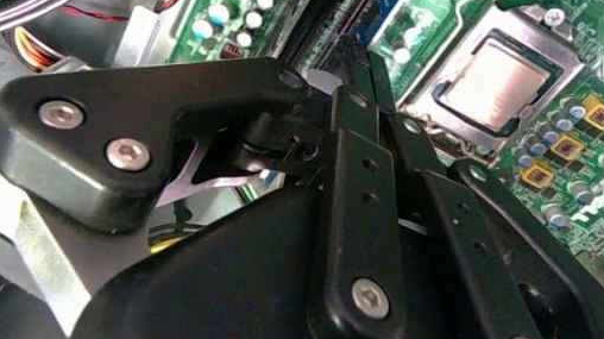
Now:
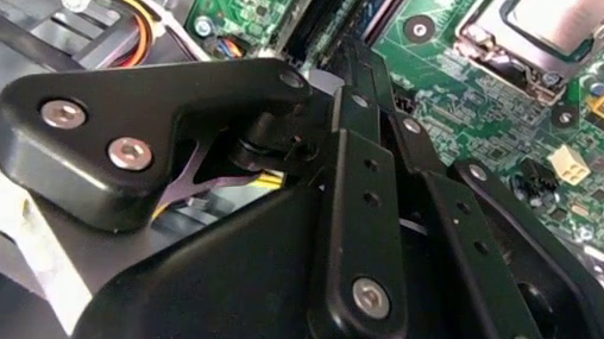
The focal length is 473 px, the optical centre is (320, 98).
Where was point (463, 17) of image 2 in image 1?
[400, 96]
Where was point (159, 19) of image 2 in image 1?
hidden
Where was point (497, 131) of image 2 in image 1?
hidden
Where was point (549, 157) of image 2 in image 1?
hidden
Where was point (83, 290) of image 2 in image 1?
on the gripper
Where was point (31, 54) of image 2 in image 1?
hidden
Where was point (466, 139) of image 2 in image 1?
hidden
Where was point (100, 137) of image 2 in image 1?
on the gripper
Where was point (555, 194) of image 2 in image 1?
hidden
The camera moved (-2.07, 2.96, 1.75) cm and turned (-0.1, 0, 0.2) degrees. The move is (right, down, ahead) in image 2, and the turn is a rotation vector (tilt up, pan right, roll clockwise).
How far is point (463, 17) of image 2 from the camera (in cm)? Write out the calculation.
In image 1: (400, 96)
Lens distortion: small
Without the rotation = (400, 96) rotated by (0.1, 0, -0.2) degrees = (400, 95)
Parallax in y = 95 - 17 = 78 px
Pixels from centre = 95 - 98 = -3 px
Depth = (focal length * move down - pixels from centre * move ahead) / parallax = (473 * 2.96 - (-3) * 1.75) / 78 = (1400.08 - (-5.25)) / 78 = 1405.33 / 78 = 18.0 cm
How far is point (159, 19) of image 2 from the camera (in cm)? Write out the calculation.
In image 1: hidden, so can't triangulate
Depth by eye: about 17.6 cm
